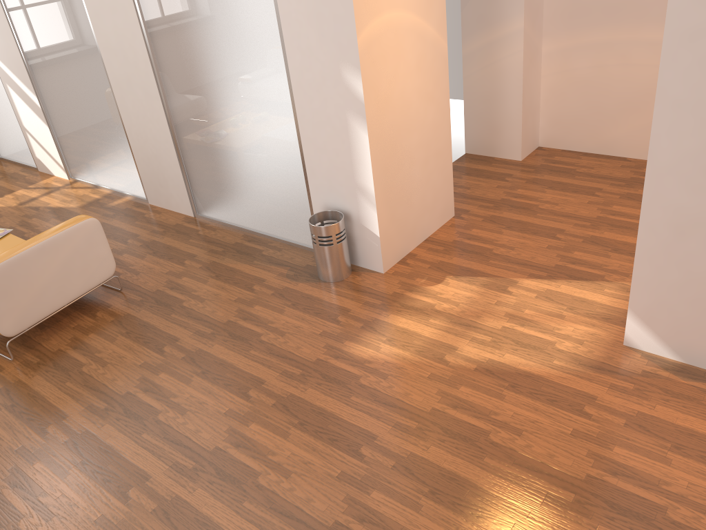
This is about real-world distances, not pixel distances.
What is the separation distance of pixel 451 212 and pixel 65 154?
14.4ft

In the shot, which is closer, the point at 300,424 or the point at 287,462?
the point at 287,462

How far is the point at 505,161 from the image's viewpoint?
19.2 ft

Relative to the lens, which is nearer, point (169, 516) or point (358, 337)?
point (169, 516)

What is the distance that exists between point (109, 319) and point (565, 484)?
10.3ft

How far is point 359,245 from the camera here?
4.39 meters

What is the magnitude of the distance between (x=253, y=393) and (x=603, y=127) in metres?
4.07

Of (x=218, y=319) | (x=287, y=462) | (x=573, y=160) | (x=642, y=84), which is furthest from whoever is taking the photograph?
(x=573, y=160)

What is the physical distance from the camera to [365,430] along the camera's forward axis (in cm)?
310

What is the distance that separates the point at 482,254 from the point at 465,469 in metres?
1.96

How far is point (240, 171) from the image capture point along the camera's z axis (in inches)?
192

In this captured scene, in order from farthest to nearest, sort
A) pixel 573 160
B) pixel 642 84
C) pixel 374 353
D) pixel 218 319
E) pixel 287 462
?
pixel 573 160 → pixel 642 84 → pixel 218 319 → pixel 374 353 → pixel 287 462

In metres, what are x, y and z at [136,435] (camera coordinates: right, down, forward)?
(-1.16, 0.91, 3.27)

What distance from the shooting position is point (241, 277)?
4.57 meters

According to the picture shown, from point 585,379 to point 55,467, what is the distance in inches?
110

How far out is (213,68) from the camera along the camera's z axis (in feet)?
14.8

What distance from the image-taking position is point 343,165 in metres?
4.11

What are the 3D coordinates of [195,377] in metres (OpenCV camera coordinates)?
(-0.94, 0.67, 3.63)

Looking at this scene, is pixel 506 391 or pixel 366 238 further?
pixel 366 238

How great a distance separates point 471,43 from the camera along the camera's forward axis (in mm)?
5559

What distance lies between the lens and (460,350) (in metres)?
3.54

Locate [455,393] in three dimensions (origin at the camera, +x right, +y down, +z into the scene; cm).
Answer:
(54, 68, 325)

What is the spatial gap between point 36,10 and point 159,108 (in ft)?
5.71
